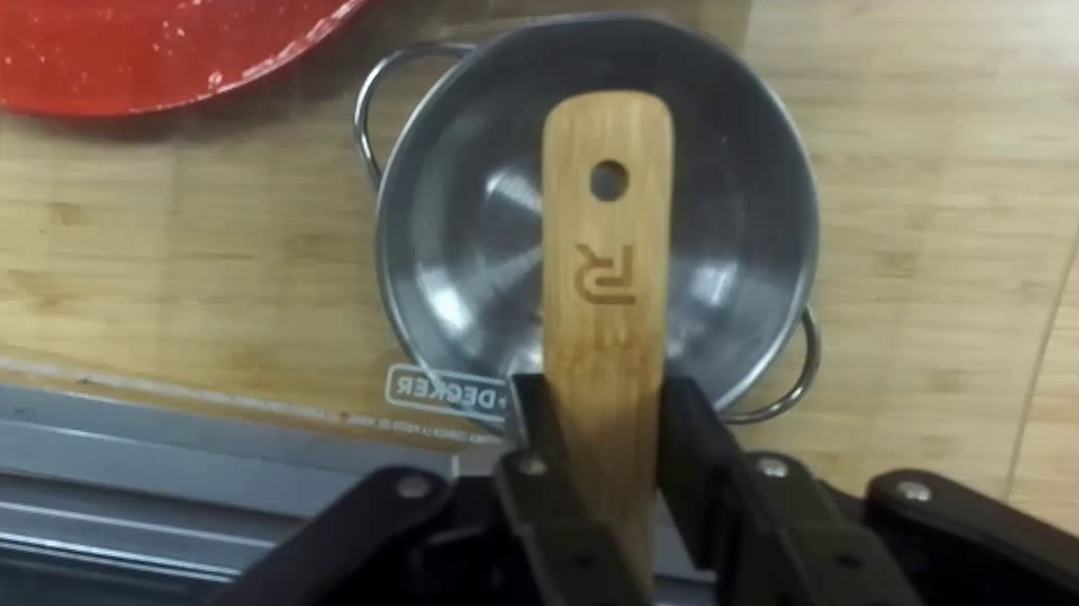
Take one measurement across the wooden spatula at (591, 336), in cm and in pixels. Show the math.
Actual size ≈ 2.3 cm
Opposite edges: (543, 336), (664, 336)
Size in the image = 664 − 543 = 121 px
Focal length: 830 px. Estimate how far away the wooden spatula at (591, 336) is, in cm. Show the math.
Distance from the camera = focal length × actual size ÷ size in the image = 830 × 2.3 ÷ 121 = 15.8 cm
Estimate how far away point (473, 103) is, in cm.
23.5
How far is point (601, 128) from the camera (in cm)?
15.4
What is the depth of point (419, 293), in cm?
24.7
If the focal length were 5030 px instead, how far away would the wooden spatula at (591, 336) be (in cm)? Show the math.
Distance from the camera = focal length × actual size ÷ size in the image = 5030 × 2.3 ÷ 121 = 95.6 cm
